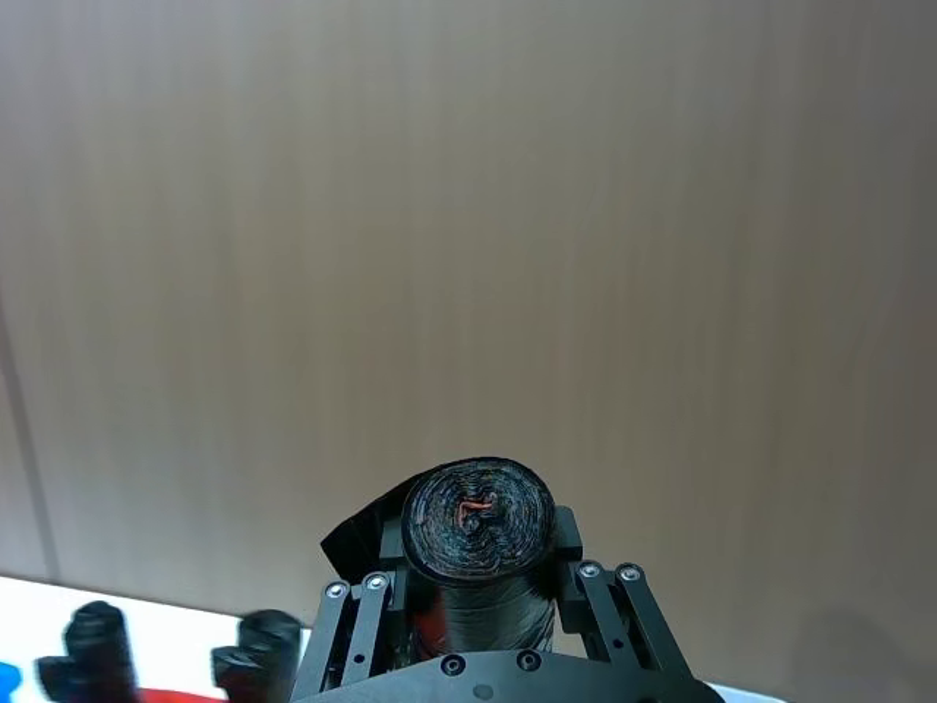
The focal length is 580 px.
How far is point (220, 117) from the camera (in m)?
0.474
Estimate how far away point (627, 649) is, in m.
0.122
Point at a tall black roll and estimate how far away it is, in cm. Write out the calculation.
Pixel: (476, 526)
Edge pixels: (409, 559), (551, 550)
Apparent size = √((551 − 409)² + (559 − 550)²) = 142 px
Physical size ≈ 3.3 cm
Distance = focal length × physical size / apparent size = 580 × 3.3 / 142 = 13.5 cm
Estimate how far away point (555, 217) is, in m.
0.437
